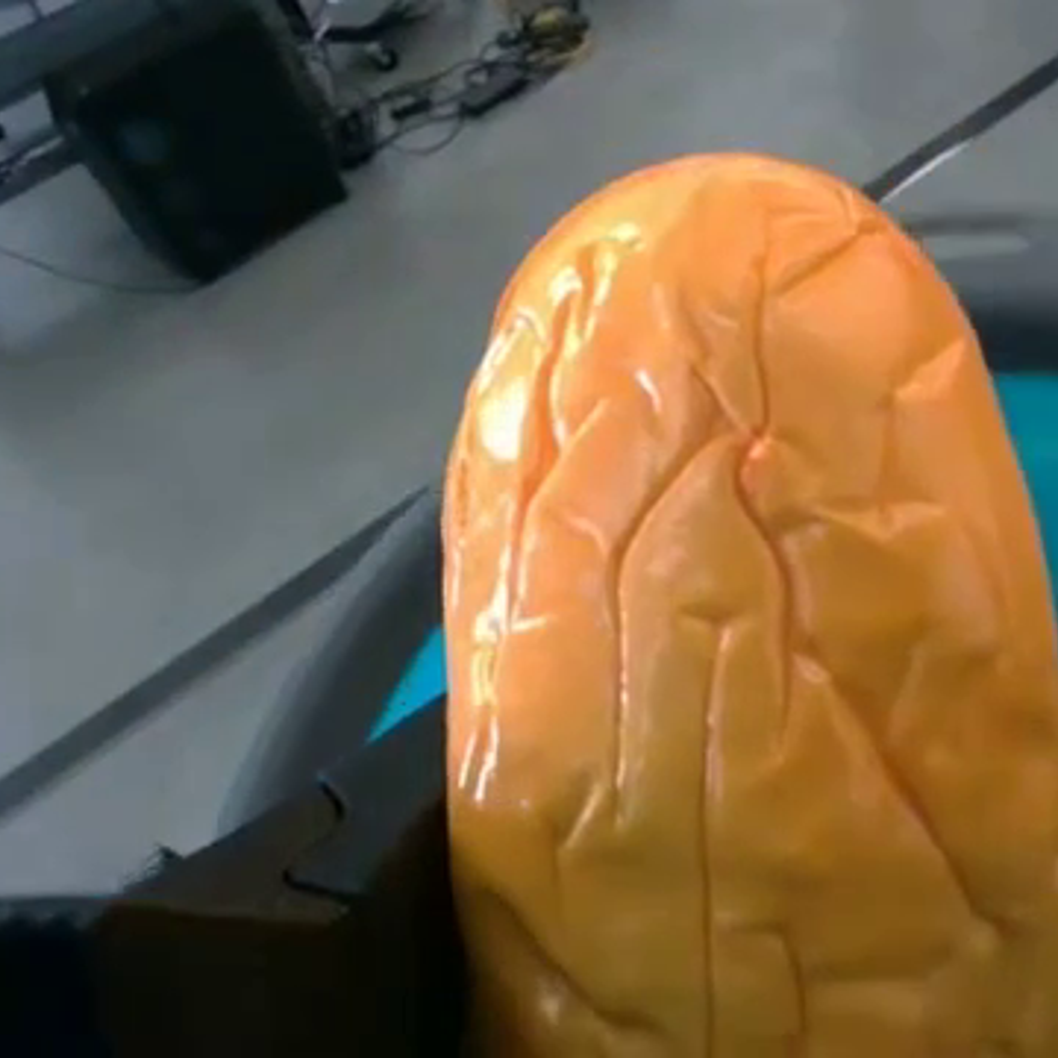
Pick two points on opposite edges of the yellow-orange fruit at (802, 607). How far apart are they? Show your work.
Real size: about 4.8 cm
Opposite edges: (446, 616), (1048, 601)
Size in pixels = sqrt((1048 - 446)^2 + (616 - 601)^2) = 602 px
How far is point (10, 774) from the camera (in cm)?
152.2
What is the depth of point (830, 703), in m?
0.066
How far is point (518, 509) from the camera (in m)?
0.076
